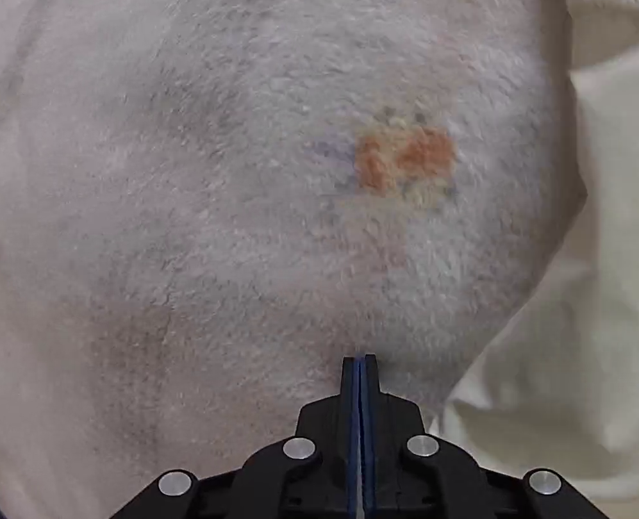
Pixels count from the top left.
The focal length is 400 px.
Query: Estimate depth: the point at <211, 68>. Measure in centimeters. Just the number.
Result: 13.8
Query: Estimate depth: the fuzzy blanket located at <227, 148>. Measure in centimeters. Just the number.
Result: 13.2
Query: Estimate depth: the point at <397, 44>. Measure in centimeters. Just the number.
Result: 11.0
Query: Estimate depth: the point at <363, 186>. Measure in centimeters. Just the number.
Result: 11.6
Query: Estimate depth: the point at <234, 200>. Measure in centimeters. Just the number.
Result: 13.1
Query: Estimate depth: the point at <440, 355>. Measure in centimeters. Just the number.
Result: 10.9
